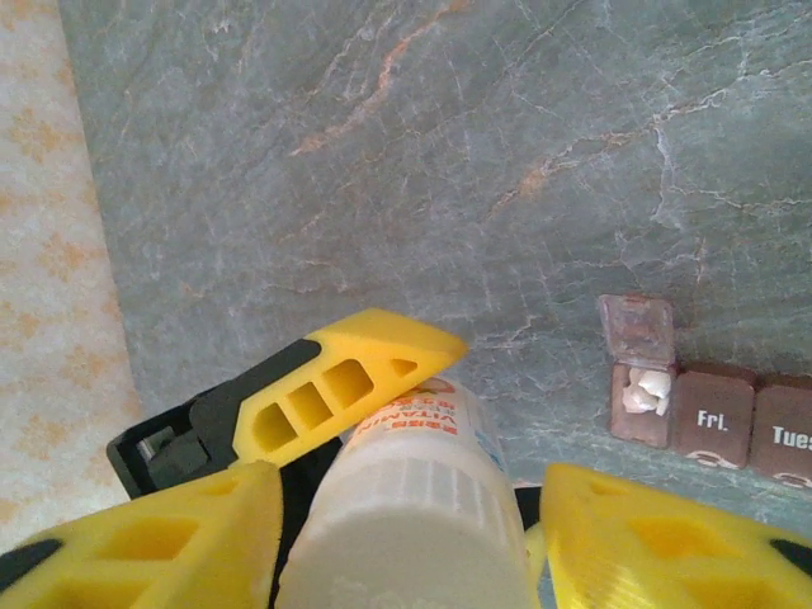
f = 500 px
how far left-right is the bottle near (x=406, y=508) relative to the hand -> left 1 millimetre
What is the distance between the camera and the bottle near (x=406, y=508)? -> 75 millimetres
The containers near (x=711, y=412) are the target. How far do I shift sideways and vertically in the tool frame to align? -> right 124 millimetres and down 58 millimetres
